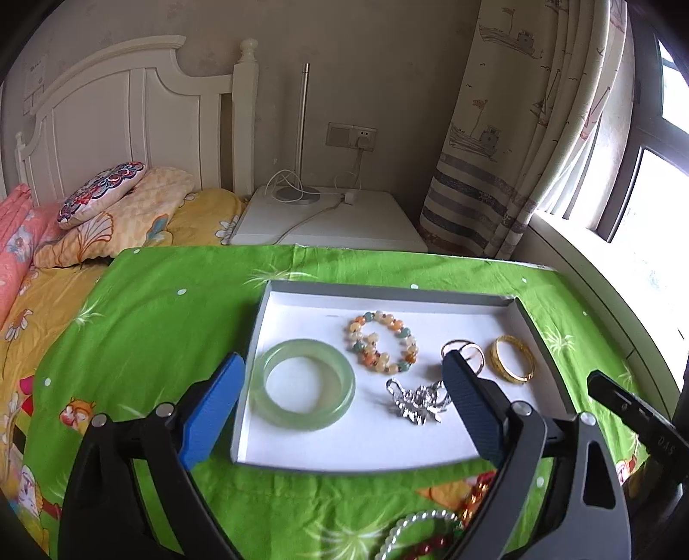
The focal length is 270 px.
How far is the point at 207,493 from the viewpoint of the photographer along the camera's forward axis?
0.390ft

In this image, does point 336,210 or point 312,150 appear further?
point 312,150

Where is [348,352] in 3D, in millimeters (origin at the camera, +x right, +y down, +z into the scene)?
(5, 61, 231)

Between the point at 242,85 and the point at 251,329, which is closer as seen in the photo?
the point at 251,329

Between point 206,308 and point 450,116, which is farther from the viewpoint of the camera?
point 450,116

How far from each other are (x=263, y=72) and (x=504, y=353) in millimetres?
994

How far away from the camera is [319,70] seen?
0.68 meters

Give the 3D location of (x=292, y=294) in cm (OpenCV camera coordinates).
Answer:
(-5.0, 1.0, 25.6)

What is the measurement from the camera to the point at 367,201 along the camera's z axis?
34.93 inches

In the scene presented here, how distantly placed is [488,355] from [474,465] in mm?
122

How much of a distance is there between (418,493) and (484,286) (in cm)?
28.9

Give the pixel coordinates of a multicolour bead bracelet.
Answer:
[383, 340]

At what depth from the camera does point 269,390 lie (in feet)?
0.62

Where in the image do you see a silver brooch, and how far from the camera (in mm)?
(415, 402), 188 mm

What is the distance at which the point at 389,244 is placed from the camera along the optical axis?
0.69 m

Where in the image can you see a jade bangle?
(303, 384)

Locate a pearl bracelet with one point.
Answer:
(415, 527)

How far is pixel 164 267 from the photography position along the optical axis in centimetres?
28.3

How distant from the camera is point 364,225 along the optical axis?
73.8 cm

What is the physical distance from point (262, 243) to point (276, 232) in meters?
0.05

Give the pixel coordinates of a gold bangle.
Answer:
(512, 359)

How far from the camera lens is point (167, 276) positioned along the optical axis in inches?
10.67

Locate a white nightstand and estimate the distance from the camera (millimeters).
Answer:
(331, 219), 743 millimeters
